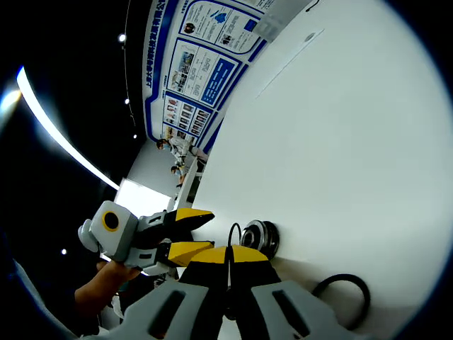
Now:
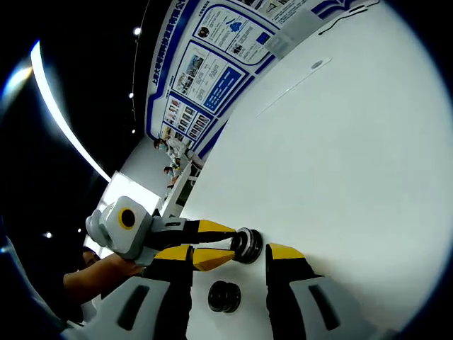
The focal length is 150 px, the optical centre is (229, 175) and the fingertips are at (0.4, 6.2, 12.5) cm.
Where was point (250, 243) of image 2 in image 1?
[264, 238]
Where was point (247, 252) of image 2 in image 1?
[262, 248]
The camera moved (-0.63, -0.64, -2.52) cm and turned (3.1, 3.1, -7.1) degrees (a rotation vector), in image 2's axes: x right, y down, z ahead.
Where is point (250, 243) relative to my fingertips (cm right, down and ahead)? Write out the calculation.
Match in image 1: (264, 238)
Lens distortion: small
Corrected for the turn = (264, 238) rotated by (-3.1, -3.1, 7.1) degrees = (248, 251)
Disparity in y = 251 - 243 = 8 px, too small to triangulate
Estimated depth ≈ 14.6 cm
Right of the camera ≈ 2.2 cm
Down from the camera ≈ 7.1 cm
Offset = (right, down, depth) - fingertips = (2.2, 7.1, 14.6) - (0.4, 6.2, 12.5) = (1.8, 0.9, 2.1) cm
Between the fingers? no
